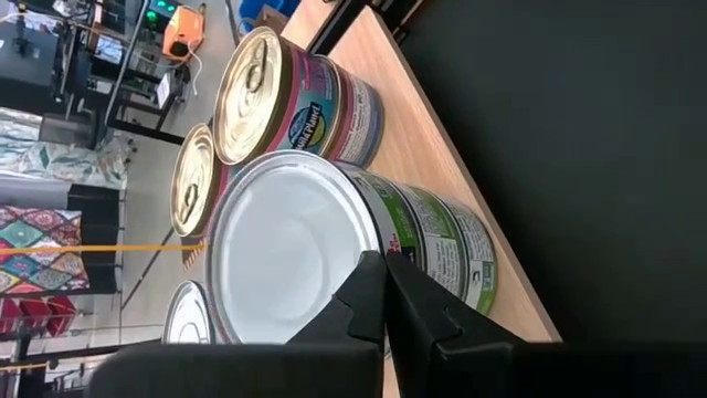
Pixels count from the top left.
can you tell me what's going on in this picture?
a black gripper is reaching towards a group of tin cans on a light wooden surface, with a cluttered room in the background.

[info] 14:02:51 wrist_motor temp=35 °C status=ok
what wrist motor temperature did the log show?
35 °c

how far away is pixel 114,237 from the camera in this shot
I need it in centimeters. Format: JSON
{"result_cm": 463}

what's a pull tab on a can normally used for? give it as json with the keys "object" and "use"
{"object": "pull tab", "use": "opening the can by hand"}

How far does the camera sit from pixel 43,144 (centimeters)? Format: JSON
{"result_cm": 459}

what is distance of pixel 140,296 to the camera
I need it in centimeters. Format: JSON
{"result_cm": 370}

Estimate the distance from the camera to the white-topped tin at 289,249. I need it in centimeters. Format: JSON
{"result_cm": 14}

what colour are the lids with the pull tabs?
they're gold.

